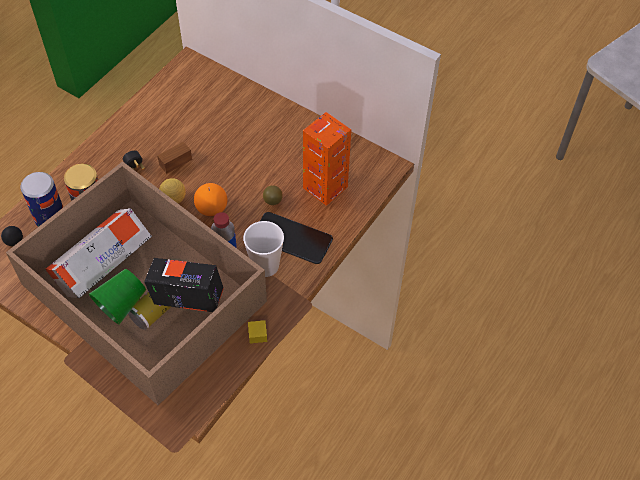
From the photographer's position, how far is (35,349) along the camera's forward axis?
2.758 m

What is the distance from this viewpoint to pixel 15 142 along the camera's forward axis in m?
3.213

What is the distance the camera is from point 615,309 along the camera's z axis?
9.401ft

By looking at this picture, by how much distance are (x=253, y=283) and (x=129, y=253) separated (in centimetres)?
28.0

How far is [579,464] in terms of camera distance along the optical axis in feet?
8.461

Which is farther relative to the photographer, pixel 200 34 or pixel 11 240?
pixel 200 34

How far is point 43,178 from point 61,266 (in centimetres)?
20.9

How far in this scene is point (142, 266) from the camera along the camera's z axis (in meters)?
1.863

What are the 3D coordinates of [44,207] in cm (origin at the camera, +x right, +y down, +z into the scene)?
(-56.2, -6.6, 184.7)

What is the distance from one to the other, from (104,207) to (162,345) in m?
0.337

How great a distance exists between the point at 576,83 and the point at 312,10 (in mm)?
1841

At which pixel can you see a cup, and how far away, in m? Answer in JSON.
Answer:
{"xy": [118, 295], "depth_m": 1.703}

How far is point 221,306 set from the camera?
5.508ft

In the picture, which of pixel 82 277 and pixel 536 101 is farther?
pixel 536 101

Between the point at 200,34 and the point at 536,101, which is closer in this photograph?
the point at 200,34

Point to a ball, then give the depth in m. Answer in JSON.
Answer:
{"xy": [11, 235], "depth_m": 1.859}

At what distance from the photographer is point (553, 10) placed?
143.14 inches

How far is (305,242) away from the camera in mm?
1896

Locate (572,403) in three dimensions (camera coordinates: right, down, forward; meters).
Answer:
(0.749, 0.485, 2.684)
